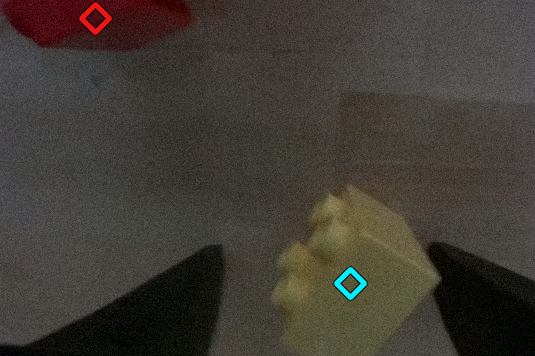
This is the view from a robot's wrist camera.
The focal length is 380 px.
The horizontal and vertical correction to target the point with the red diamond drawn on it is 4.2 centimetres to the left and 6.1 centimetres up.
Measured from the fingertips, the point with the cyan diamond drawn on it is 3.8 centimetres away.
